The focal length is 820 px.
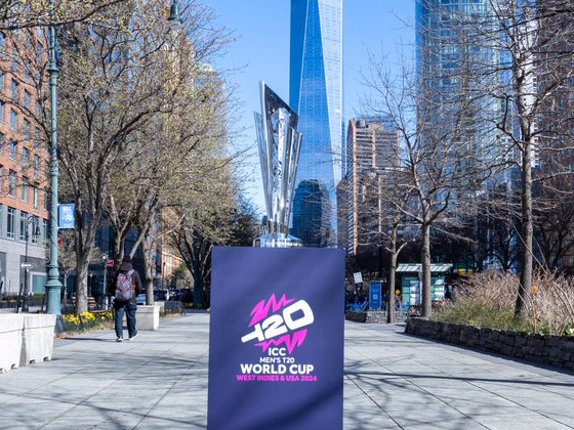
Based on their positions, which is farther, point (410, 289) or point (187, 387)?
point (410, 289)

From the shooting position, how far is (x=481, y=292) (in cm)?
2531

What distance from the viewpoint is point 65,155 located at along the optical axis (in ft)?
99.7

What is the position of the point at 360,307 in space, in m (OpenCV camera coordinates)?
(5.38, 6.80, 59.90)

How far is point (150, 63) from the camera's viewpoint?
2694 centimetres

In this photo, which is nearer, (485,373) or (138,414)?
(138,414)

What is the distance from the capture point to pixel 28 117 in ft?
92.6

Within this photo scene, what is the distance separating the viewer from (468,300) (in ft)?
83.0

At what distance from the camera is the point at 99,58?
2666 cm

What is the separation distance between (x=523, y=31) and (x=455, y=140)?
7.92 meters

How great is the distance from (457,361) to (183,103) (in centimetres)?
1469

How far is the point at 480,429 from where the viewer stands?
27.5 feet

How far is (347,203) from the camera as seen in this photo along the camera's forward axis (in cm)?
5058

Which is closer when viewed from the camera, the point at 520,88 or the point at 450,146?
the point at 520,88

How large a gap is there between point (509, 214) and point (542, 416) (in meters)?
27.4

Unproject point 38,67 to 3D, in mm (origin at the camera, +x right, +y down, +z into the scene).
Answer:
(-7893, -4702, 26930)

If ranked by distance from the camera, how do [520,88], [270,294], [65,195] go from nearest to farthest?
[270,294]
[520,88]
[65,195]

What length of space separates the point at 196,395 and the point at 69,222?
1426 cm

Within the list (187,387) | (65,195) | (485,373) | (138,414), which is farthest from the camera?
(65,195)

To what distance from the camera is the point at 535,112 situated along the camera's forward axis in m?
19.8

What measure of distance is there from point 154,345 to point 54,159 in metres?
6.13

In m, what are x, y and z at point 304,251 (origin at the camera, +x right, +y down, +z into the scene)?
(0.08, 0.16, 3.57)

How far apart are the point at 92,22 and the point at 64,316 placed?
1635 centimetres
